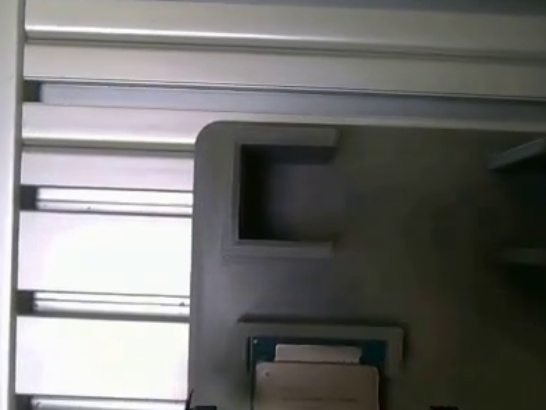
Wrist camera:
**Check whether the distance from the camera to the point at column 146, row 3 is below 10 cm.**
No.

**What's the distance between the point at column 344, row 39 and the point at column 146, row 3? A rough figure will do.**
7 cm.

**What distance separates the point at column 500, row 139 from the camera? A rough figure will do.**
20 cm.

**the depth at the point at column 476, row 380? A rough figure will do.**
19 cm.

